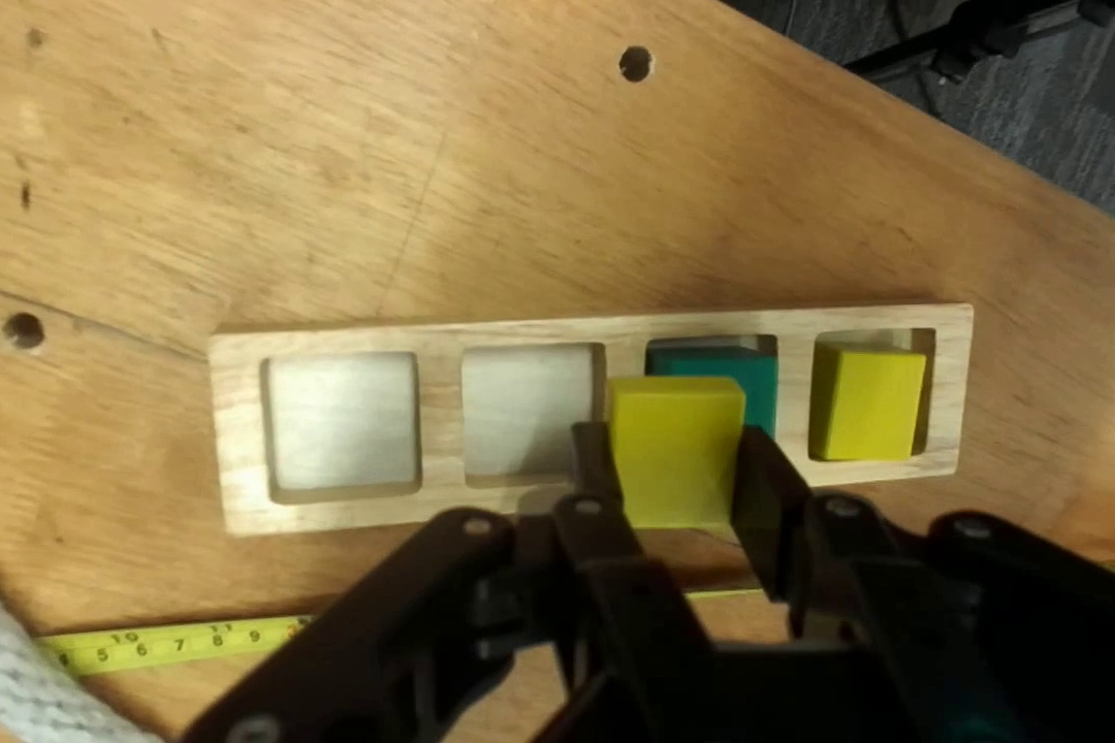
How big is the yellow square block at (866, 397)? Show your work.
Real size ≈ 3.3 cm
Edges: (861, 459), (871, 348)
Size in the image = √((871 - 861)² + (459 - 348)²) = 111 px
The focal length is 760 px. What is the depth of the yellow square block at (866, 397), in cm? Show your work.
Distance from the camera = focal length · real size / size in the image = 760 · 3.3 / 111 = 22.6 cm
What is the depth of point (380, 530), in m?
0.215
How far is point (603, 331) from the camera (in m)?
0.201
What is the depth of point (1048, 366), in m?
0.243
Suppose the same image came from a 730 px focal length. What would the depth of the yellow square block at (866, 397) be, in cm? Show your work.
Distance from the camera = focal length · real size / size in the image = 730 · 3.3 / 111 = 21.7 cm
